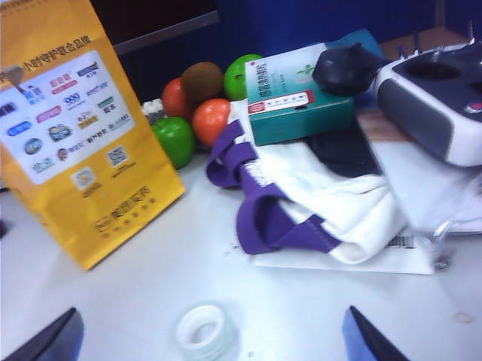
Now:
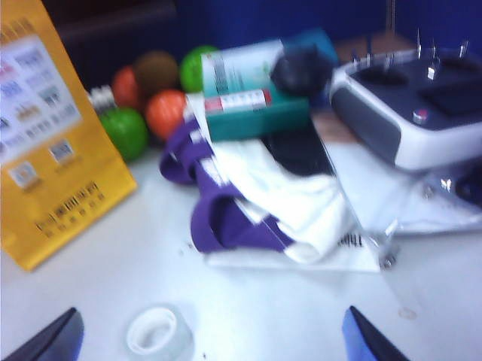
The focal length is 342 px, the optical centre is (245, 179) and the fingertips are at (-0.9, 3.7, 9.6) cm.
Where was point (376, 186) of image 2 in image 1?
[427, 184]
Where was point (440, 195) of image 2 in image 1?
out of view
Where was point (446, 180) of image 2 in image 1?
out of view
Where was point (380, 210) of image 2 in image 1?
[432, 209]
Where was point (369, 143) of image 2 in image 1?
[419, 140]
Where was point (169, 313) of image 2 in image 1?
[216, 311]
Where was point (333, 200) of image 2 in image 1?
[381, 200]
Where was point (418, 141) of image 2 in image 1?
[472, 135]
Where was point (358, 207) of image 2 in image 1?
[409, 206]
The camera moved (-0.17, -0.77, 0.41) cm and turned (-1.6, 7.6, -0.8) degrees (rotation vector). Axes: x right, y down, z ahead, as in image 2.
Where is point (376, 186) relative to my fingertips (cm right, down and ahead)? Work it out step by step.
Match in image 1: (427, 184)
Lens distortion: small
Corrected for the turn = (427, 184) rotated by (1.6, -7.6, 0.8) degrees = (372, 177)
Disparity in y = 177 - 186 = -9 px, too small to triangulate
Depth: about 29.3 cm
Right of the camera = (x - centre x) * depth / focal length = (376 - 245) * 29.3 / 342 = 11.2 cm
Down from the camera = (y - centre y) * depth / focal length = (186 - 179) * 29.3 / 342 = 0.6 cm
Offset = (right, down, depth) - fingertips = (11.2, 0.6, 29.3) - (-0.9, 3.7, 9.6) = (12.1, -3.1, 19.7) cm
Would the fingertips close on that exact spot? no
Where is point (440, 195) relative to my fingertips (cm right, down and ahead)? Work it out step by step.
Match in image 1: out of view, so can't triangulate
Depth: about 27.9 cm
Right of the camera = (x - centre x) * depth / focal length = (440 - 245) * 27.9 / 342 = 15.9 cm
Down from the camera = (y - centre y) * depth / focal length = (195 - 179) * 27.9 / 342 = 1.3 cm
Offset = (right, down, depth) - fingertips = (15.9, 1.3, 27.9) - (-0.9, 3.7, 9.6) = (16.8, -2.4, 18.3) cm
Would the fingertips close on that exact spot? no
